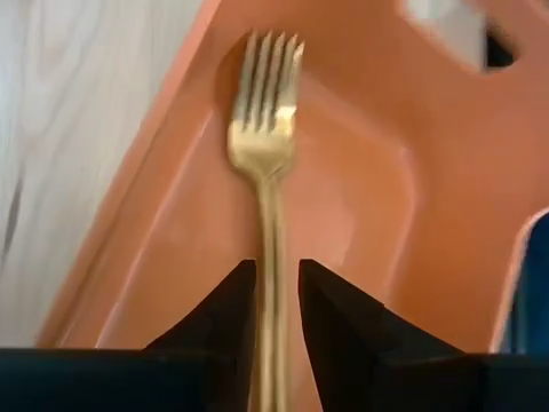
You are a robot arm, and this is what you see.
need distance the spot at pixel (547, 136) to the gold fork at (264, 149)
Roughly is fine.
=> Around 105 mm.
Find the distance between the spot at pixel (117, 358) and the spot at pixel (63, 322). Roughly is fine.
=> Around 108 mm.
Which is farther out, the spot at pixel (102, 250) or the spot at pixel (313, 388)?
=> The spot at pixel (313, 388).
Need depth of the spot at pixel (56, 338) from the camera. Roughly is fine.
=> Around 120 mm.
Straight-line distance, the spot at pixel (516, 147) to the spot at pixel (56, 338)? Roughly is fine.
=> Around 187 mm.
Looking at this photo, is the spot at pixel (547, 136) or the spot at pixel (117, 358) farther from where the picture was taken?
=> The spot at pixel (547, 136).
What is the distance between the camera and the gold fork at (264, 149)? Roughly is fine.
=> Around 149 mm.
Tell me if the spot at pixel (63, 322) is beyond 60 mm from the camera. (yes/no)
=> Yes.
